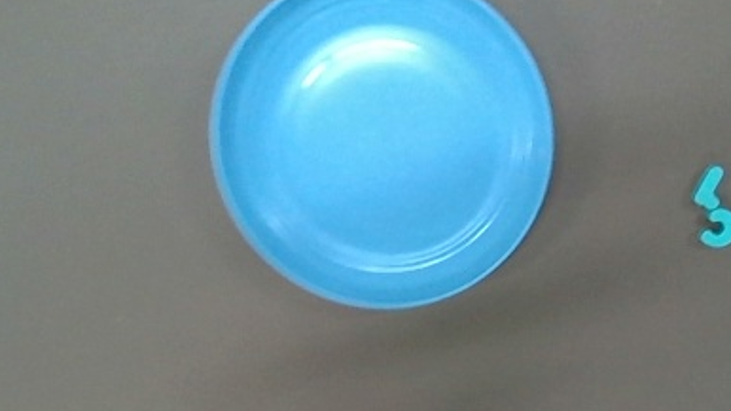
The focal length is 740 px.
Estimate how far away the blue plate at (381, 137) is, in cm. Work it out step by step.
Real size ≈ 19.8 cm
Edges: (211, 137), (553, 137)
Size in the image = 553 − 211 = 342 px
Distance = focal length × real size / size in the image = 740 × 19.8 / 342 = 42.8 cm
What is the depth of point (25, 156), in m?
0.449
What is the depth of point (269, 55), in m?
0.419
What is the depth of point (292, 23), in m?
0.412
